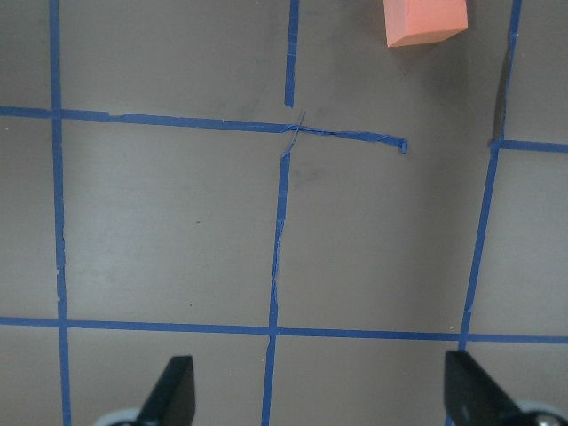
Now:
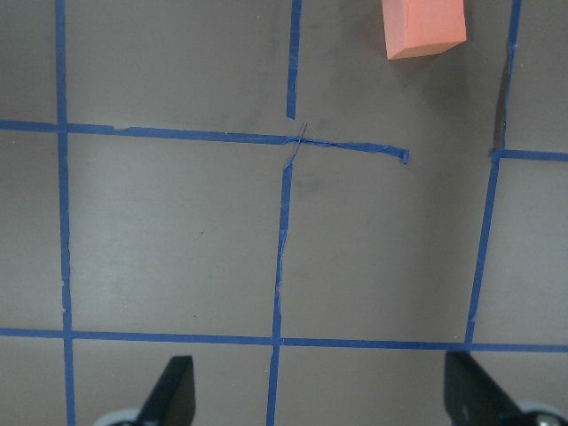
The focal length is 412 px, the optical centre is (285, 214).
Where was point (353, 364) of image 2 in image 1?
[350, 354]
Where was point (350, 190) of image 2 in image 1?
[348, 179]
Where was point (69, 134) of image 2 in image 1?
[63, 120]
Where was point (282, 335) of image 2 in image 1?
[279, 325]
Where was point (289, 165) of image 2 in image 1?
[287, 154]
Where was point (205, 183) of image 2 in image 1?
[202, 171]
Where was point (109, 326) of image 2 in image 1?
[104, 315]
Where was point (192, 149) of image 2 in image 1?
[188, 137]
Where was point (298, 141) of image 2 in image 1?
[296, 129]
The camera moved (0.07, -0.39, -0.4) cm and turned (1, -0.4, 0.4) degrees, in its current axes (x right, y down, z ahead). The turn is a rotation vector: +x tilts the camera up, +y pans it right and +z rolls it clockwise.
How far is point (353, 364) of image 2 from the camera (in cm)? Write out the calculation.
Match in image 1: (350, 354)
Lens distortion: small
Without the rotation = (350, 354) rotated by (-1, 0.4, -0.4) degrees = (354, 362)
Parallax in y = 362 − 364 = -2 px, too small to triangulate
Depth ≈ 51.3 cm
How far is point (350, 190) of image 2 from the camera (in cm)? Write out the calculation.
Match in image 1: (348, 179)
Lens distortion: small
Without the rotation = (348, 179) rotated by (-1, 0.4, -0.4) degrees = (351, 186)
Parallax in y = 186 − 190 = -4 px, too small to triangulate
Depth ≈ 47.1 cm
